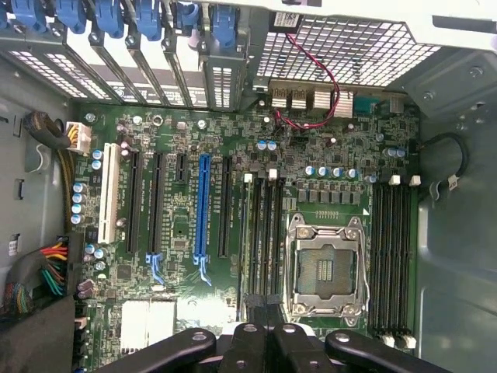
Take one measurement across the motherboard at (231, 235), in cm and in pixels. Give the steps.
Real size ~ 26.6 cm
Opposite edges: (85, 237), (374, 234)
Apparent size = sqrt((374 - 85)**2 + (237 - 234)**2) = 289 px
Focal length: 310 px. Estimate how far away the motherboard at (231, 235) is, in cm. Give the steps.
Depth = focal length * real size / apparent size = 310 * 26.6 / 289 = 28.5 cm
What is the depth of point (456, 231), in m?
0.254
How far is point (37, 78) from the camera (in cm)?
22.1
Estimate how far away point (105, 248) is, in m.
0.274
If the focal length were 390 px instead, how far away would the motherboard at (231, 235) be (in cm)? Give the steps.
Depth = focal length * real size / apparent size = 390 * 26.6 / 289 = 35.9 cm
